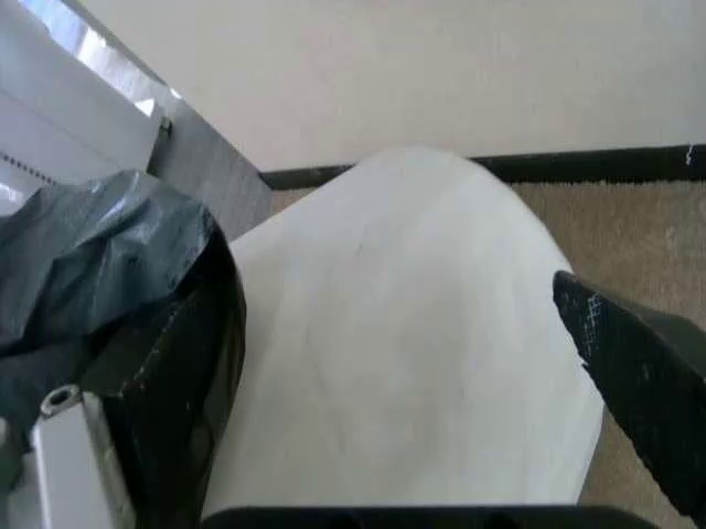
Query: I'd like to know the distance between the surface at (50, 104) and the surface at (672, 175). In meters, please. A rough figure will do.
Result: They're about 1.40 meters apart.
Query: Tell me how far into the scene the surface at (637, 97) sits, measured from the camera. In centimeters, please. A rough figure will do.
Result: Estimated at 41 centimeters.
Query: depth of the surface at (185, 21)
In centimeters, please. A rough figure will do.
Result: Roughly 53 centimeters.
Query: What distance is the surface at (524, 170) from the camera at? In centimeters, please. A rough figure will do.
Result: It's 56 centimeters away.
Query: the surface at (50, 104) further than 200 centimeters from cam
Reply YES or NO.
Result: NO
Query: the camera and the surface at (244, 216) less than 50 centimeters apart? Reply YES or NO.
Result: NO
